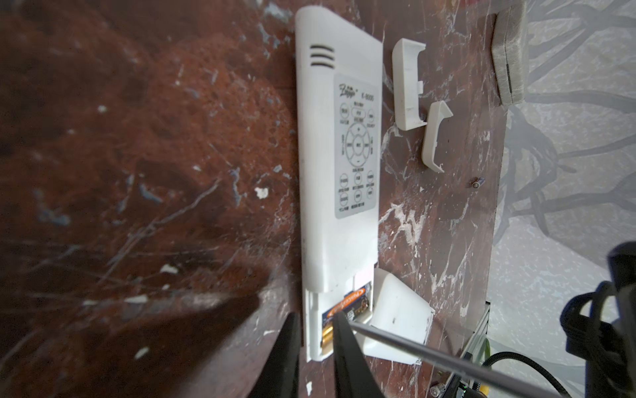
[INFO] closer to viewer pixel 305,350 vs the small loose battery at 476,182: pixel 305,350
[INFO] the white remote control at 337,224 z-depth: 10 centimeters
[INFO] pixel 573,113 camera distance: 48 centimeters
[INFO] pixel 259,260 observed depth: 10 centimeters
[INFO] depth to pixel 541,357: 52 centimeters
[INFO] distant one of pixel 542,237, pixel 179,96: pixel 542,237
